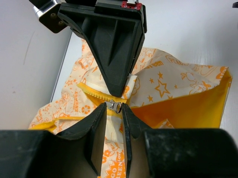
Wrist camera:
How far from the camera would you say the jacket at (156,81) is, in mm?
206 mm.
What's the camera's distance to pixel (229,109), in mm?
262 mm.
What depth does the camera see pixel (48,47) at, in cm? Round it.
77 cm.
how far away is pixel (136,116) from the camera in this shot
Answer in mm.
107 mm.
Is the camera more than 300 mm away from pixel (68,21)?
Nope.
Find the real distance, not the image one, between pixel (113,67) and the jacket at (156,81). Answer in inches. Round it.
3 in.
